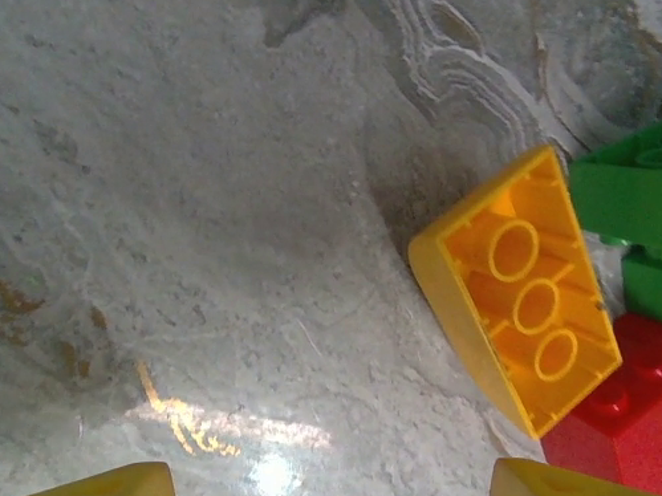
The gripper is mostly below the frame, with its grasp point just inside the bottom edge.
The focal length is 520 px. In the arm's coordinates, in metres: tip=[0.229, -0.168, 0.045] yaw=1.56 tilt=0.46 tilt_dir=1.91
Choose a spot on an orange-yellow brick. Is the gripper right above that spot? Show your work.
Orange-yellow brick: at (503, 269)
Spot straight below the gripper: (269, 406)
Gap right in the image: about 0.047 m
Gap up in the image: about 0.033 m
Image right, in the arm's axes = (cos(yaw), sin(yaw)) = (cos(1.56), sin(1.56)) = (0.011, 1.000)
Image up, in the arm's axes = (-sin(yaw), cos(yaw)) = (-1.000, 0.011)
Move = gap right * image right + gap up * image up = 0.047 * (0.011, 1.000) + 0.033 * (-1.000, 0.011) = (-0.032, 0.047) m
New position = tip + move = (0.229, -0.168) + (-0.032, 0.047) = (0.197, -0.121) m
Distance to move = sqrt((-0.032)^2 + 0.047^2) = 0.057 m
Lined up (within 0.02 m)? 0.057 >= 0.02, so no
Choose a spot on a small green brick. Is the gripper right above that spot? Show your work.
Small green brick: at (656, 190)
Spot straight below the gripper: (269, 406)
Gap right in the image: about 0.084 m
Gap up in the image: about 0.049 m
Image right, in the arm's axes = (cos(yaw), sin(yaw)) = (cos(1.56), sin(1.56)) = (0.011, 1.000)
Image up, in the arm's axes = (-sin(yaw), cos(yaw)) = (-1.000, 0.011)
Move = gap right * image right + gap up * image up = 0.084 * (0.011, 1.000) + 0.049 * (-1.000, 0.011) = (-0.048, 0.085) m
New position = tip + move = (0.229, -0.168) + (-0.048, 0.085) = (0.181, -0.083) m
Distance to move = sqrt((-0.048)^2 + 0.085^2) = 0.098 m
Lined up (within 0.02 m)? 0.098 >= 0.02, so no
